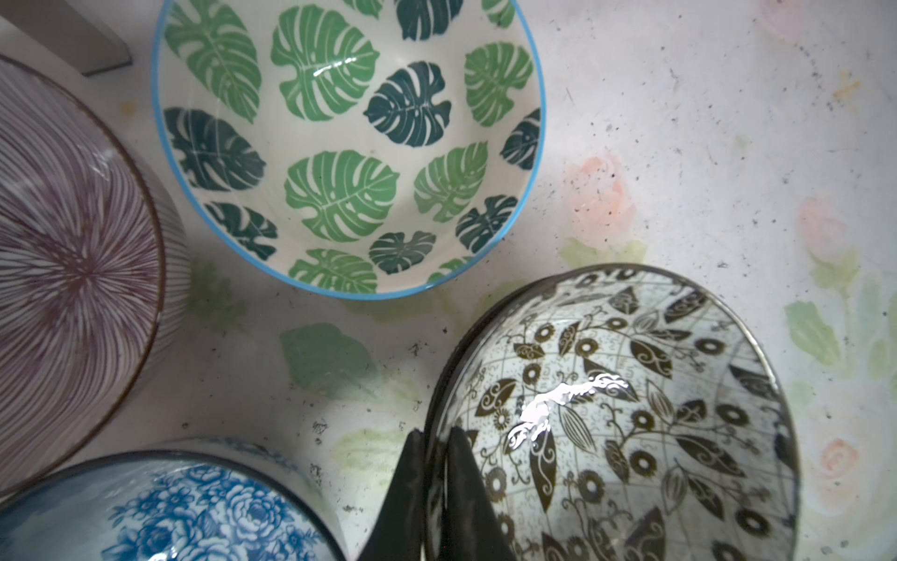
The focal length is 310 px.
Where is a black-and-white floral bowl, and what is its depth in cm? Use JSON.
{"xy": [631, 413], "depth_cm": 13.5}
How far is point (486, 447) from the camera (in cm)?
13.0
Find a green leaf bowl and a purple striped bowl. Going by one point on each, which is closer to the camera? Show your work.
Green leaf bowl: at (349, 145), depth ≈ 14.3 cm
Purple striped bowl: at (73, 271), depth ≈ 12.2 cm
Compare the depths: 12.2 < 14.3
Closer to the camera: purple striped bowl
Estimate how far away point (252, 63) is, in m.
0.12
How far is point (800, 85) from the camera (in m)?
0.20
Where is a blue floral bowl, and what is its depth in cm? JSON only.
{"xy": [194, 514], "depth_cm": 12.9}
